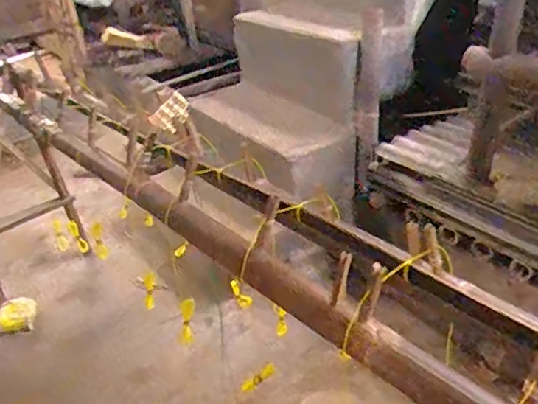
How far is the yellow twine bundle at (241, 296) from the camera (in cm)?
126.9
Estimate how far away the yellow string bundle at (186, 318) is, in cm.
98.0
